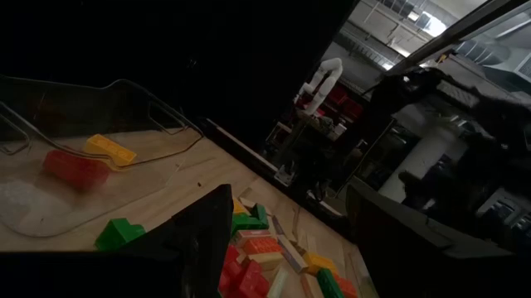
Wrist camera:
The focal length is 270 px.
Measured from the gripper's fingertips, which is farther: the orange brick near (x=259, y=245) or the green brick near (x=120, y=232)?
The orange brick
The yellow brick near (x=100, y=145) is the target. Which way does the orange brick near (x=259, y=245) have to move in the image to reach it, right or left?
Left
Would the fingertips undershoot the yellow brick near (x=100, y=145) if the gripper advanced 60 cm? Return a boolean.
False
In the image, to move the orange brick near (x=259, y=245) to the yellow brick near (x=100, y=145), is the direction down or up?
Up
